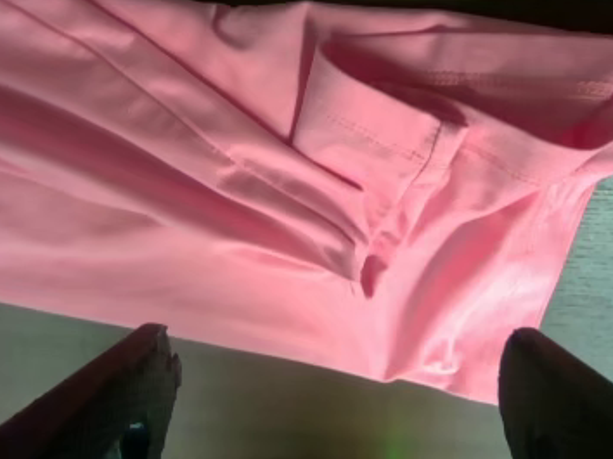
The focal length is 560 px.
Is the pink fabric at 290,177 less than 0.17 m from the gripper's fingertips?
Yes.
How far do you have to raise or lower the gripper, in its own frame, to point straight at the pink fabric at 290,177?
Down by 0.026 m.
